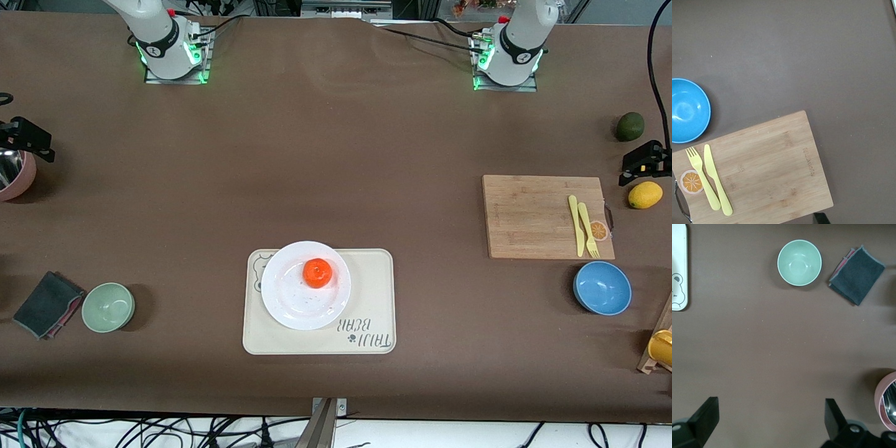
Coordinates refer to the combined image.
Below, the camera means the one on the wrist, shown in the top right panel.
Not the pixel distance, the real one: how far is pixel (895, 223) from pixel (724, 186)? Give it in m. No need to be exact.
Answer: 0.42 meters.
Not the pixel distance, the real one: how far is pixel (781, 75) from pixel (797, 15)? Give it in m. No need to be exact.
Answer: 0.14 meters.
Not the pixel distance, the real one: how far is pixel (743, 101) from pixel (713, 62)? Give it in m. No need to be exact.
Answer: 0.11 meters.
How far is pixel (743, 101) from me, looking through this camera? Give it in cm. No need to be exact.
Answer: 54 centimeters.
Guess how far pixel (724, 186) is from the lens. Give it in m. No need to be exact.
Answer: 0.53 meters.
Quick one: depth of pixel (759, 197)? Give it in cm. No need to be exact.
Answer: 54 centimeters.
